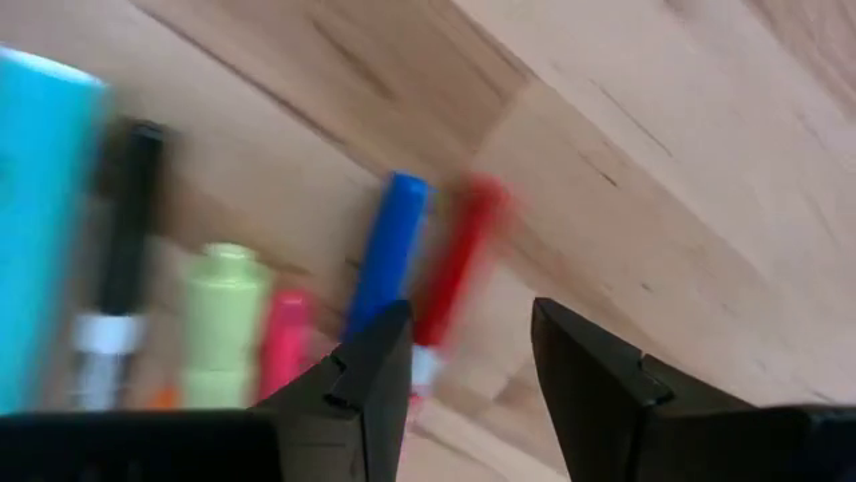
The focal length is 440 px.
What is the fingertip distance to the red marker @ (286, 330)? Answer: Distance is 5 centimeters.
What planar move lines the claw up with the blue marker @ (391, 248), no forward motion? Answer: Translate 2 centimeters to the left and 2 centimeters up.
